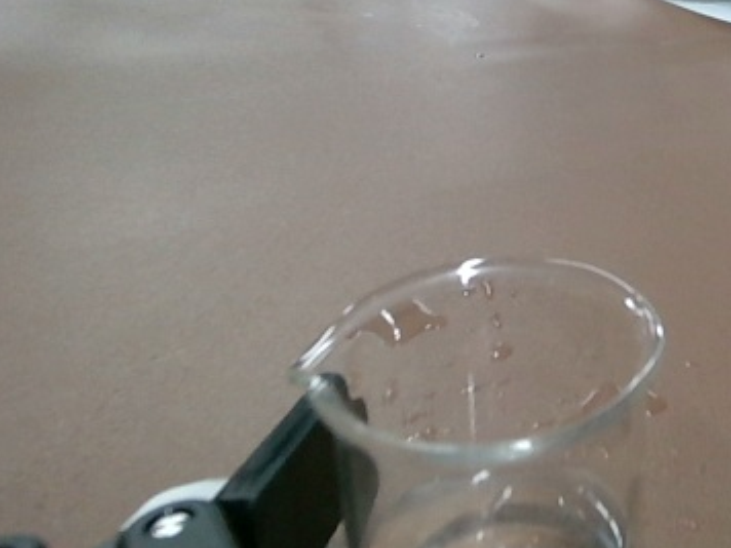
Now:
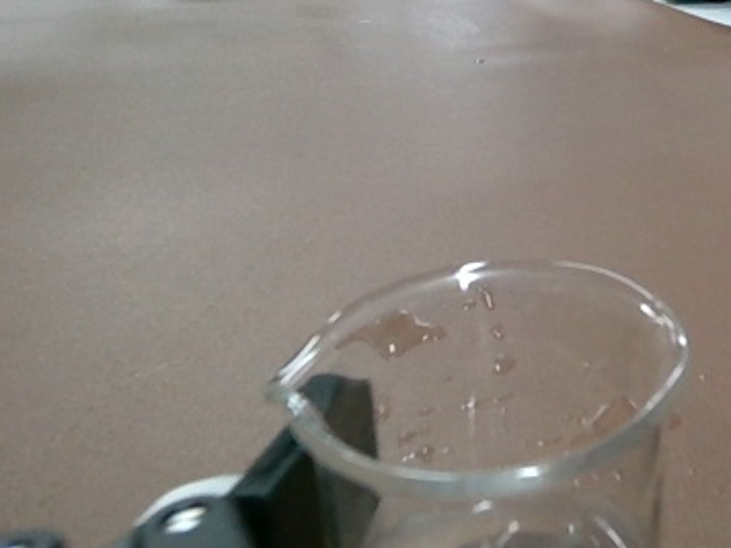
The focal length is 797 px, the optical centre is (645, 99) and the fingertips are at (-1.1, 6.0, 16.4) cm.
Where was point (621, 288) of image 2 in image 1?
[607, 283]
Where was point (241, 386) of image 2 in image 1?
[256, 370]
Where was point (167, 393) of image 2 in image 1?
[186, 376]
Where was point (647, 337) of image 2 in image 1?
[630, 328]
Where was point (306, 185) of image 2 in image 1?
[313, 179]
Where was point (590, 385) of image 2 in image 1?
[580, 371]
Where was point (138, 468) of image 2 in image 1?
[163, 446]
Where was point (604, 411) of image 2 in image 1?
[594, 395]
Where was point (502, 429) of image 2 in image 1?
[499, 412]
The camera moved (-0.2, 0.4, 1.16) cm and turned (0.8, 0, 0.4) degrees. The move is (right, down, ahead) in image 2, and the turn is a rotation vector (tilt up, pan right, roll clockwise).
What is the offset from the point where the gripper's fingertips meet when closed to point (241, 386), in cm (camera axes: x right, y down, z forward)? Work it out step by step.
Match in image 1: (256, 370)
Lens distortion: small
With the camera's turn undone = (256, 370) rotated by (-0.8, 0, -0.4) degrees = (256, 385)
Disparity in x = 256 - 241 = 15 px
Pixels from centre = 256 - 645 = -389 px
Depth = (focal length * move right - pixels from centre * move ahead) / disparity = (797 * (-0.2) - (-389) * 1.16) / 15 = (-159.4 - (-451.24)) / 15 = 291.84 / 15 = 19.5 cm
Right of the camera = (x - centre x) * depth / focal length = (241 - 645) * 19.5 / 797 = -9.9 cm
Down from the camera = (y - centre y) * depth / focal length = (386 - 99) * 19.5 / 797 = 7.0 cm
From the fingertips = (right, down, depth) - fingertips = (-9.9, 7.0, 19.5) - (-1.1, 6.0, 16.4) = (-8.8, 1.0, 3.1) cm
Would the fingertips close on that exact spot? no
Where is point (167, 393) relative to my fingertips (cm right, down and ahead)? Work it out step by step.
Match in image 1: (186, 376)
Lens distortion: small
With the camera's turn undone = (186, 376) rotated by (-0.8, 0, -0.4) degrees = (186, 392)
Disparity in x = 186 - 167 = 19 px
Pixels from centre = 186 - 645 = -459 px
Depth = (focal length * move right - pixels from centre * move ahead) / disparity = (797 * (-0.2) - (-459) * 1.16) / 19 = (-159.4 - (-532.44)) / 19 = 373.04 / 19 = 19.6 cm
Right of the camera ≈ -11.9 cm
Down from the camera ≈ 7.3 cm
From the fingertips = (right, down, depth) - fingertips = (-11.9, 7.3, 19.6) - (-1.1, 6.0, 16.4) = (-10.8, 1.3, 3.2) cm
Would the fingertips close on that exact spot? no
